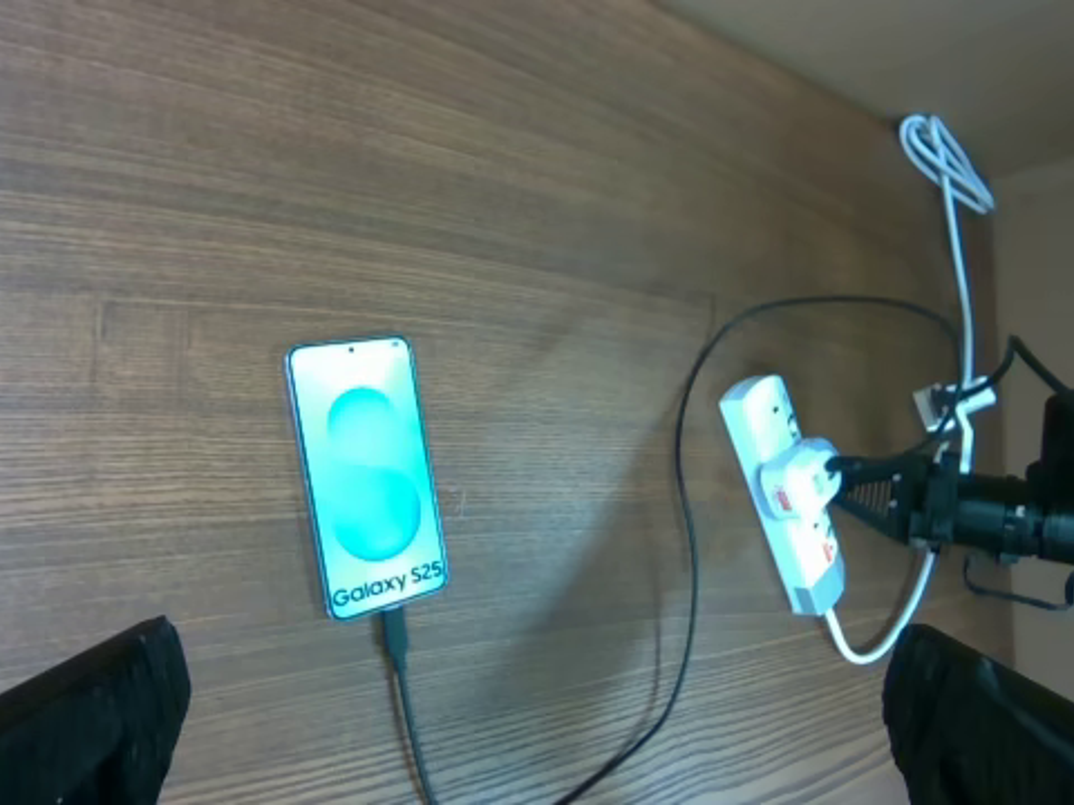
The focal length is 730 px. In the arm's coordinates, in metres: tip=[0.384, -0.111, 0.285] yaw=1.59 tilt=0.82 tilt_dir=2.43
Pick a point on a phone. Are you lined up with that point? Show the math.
Phone: pixel (374, 513)
Going straight down, the gripper lands at: (172, 534)
Error right in the image ~ 0.096 m
Error up in the image ~ 0.009 m
Image right, in the arm's axes = (cos(yaw), sin(yaw)) = (cos(1.59), sin(1.59)) = (-0.019, 1.000)
Image up, in the arm's axes = (-sin(yaw), cos(yaw)) = (-1.000, -0.019)
Move = error right * image right + error up * image up = 0.096 * (-0.019, 1.000) + 0.009 * (-1.000, -0.019) = (-0.011, 0.096) m
New position = tip + move = (0.384, -0.111) + (-0.011, 0.096) = (0.373, -0.015) m
Length of the move = sqrt((-0.011)**2 + 0.096**2) = 0.097 m
Lined up (within 0.02 m)? 0.097 >= 0.02, so no
